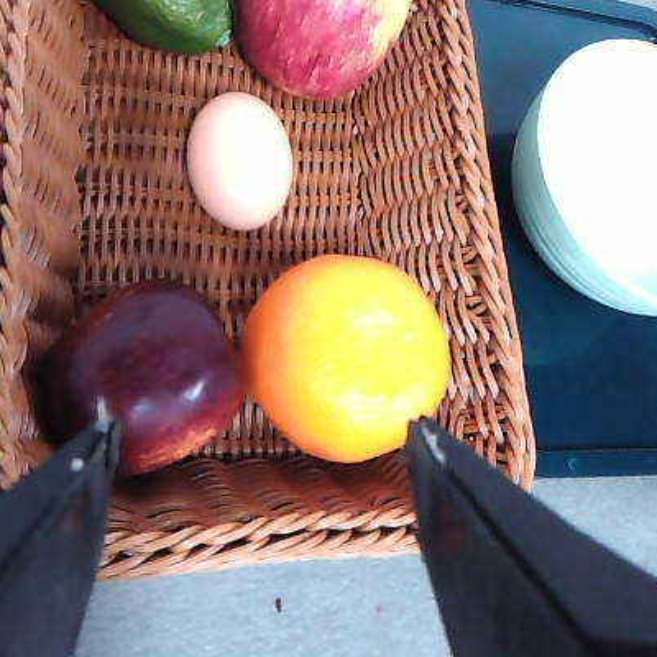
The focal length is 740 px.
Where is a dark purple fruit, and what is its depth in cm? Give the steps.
Pixel: (153, 370)
Edges: (45, 431), (223, 332)
Span in pixels = sqrt((223 - 45)^2 + (431 - 332)^2) = 204 px
Physical span ≈ 7.0 cm
Depth = focal length * physical span / span in pixels = 740 * 7.0 / 204 = 25.4 cm
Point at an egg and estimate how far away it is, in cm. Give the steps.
Pixel: (240, 160)
Edges: (239, 92), (239, 230)
Span in pixels = 230 - 92 = 138 px
Physical span ≈ 5.7 cm
Depth = focal length * physical span / span in pixels = 740 * 5.7 / 138 = 30.6 cm
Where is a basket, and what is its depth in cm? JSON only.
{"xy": [27, 197], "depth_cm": 25.1}
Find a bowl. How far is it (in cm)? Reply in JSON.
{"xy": [651, 183], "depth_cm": 40.7}
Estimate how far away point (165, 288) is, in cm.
25.3
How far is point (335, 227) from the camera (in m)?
0.342
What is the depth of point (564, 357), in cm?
37.2
